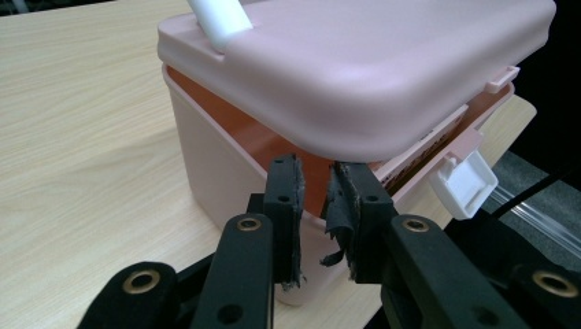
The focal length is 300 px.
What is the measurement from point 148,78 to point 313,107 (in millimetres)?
349

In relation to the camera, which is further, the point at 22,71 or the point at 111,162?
the point at 22,71

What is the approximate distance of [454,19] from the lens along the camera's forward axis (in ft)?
0.485

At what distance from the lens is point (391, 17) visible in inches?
5.99

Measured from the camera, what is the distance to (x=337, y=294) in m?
0.229

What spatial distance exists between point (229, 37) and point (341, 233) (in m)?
0.083

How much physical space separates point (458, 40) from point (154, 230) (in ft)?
0.792

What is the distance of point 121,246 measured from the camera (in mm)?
231

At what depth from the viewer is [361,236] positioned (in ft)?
0.251

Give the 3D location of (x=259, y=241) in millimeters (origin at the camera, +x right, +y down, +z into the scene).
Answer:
(-7, 17, 64)

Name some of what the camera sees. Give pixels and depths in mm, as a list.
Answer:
- box (384,62): 91 mm
- latch (466,181): 179 mm

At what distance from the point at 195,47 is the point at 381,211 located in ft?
0.345

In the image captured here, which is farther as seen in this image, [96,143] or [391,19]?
[96,143]

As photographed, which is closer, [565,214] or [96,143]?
[96,143]

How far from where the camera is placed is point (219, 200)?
20.7 centimetres

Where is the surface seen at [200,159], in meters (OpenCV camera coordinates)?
(-0.059, -0.003, 0.195)

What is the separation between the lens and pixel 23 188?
0.824 feet

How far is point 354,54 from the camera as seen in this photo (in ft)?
0.314
